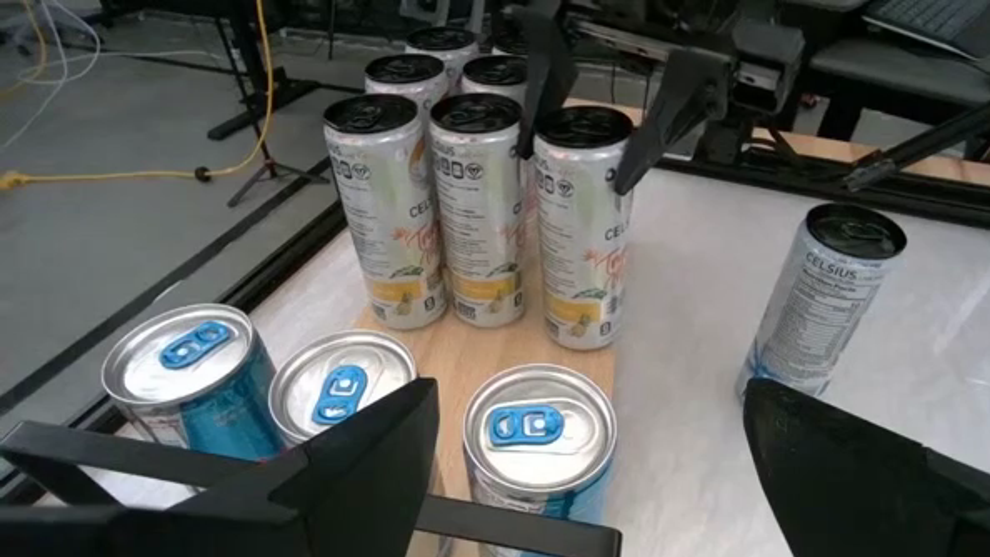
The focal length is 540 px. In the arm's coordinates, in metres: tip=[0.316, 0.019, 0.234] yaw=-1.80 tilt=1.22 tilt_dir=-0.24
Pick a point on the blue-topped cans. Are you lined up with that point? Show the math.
Blue-topped cans: pixel (342, 392)
Going straight down, the gripper lands at: (567, 542)
Offset right in the image: about -0.077 m
Offset up in the image: about 0.052 m
Image right, in the arm's axes = (cos(yaw), sin(yaw)) = (cos(-1.80), sin(-1.80)) = (-0.227, -0.974)
Image up, in the arm's axes = (-sin(yaw), cos(yaw)) = (0.974, -0.227)
Move = offset right * image right + offset up * image up = -0.077 * (-0.227, -0.974) + 0.052 * (0.974, -0.227) = (0.068, 0.063) m
Target = tip + move = (0.316, 0.019) + (0.068, 0.063) = (0.384, 0.082) m
Length of the move = sqrt(0.068^2 + 0.063^2) = 0.093 m
Lined up (within 0.02 m)? 0.093 >= 0.02, so no
